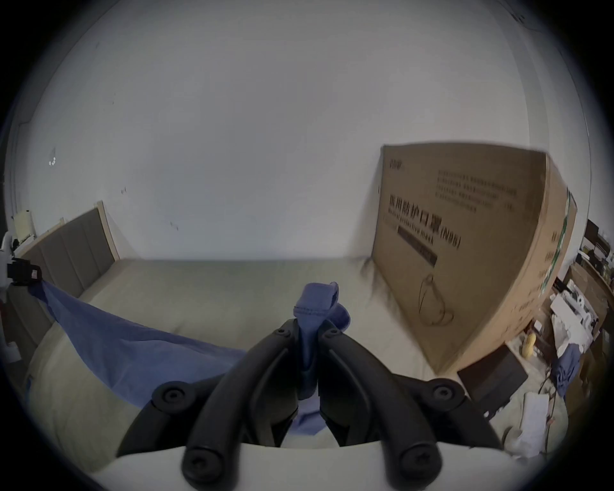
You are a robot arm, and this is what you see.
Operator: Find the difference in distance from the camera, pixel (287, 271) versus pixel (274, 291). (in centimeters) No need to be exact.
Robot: How much farther pixel (287, 271) is than pixel (274, 291) from the camera: 11 centimetres.
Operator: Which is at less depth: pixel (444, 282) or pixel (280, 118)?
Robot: Checking pixel (444, 282) against pixel (280, 118), the one with less depth is pixel (444, 282).
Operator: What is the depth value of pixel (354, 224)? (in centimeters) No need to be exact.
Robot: From where the picture was taken, pixel (354, 224) is about 76 centimetres away.
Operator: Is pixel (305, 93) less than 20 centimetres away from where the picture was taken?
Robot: no
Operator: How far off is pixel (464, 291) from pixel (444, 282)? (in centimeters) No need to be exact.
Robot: Taking depth into account, pixel (444, 282) and pixel (464, 291) are 7 centimetres apart.
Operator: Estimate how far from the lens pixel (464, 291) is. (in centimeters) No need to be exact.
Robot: Seen from the camera, pixel (464, 291) lies at a depth of 26 centimetres.
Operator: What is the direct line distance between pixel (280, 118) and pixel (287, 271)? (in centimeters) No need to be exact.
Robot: The actual distance between pixel (280, 118) and pixel (287, 271) is close to 58 centimetres.
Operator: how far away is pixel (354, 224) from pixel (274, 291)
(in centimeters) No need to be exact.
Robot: The distance from pixel (274, 291) to pixel (354, 224) is 43 centimetres.
